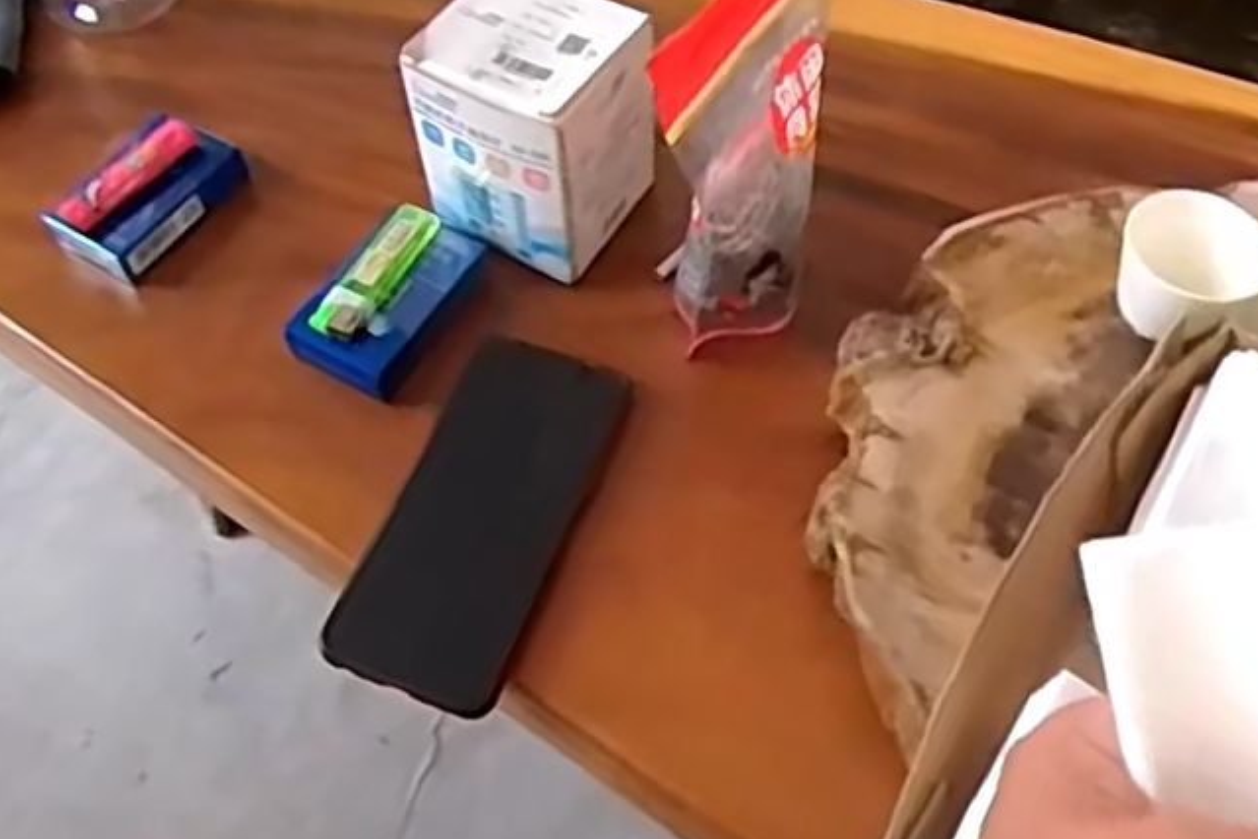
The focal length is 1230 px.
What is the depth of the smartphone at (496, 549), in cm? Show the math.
Opposite edges: (557, 352), (398, 691)
Real size across the line of sight ~ 15.8 cm
Size in pixels = sqrt((557 - 398)**2 + (691 - 352)**2) = 374 px
Distance = focal length * real size / size in pixels = 1230 * 15.8 / 374 = 52.0 cm
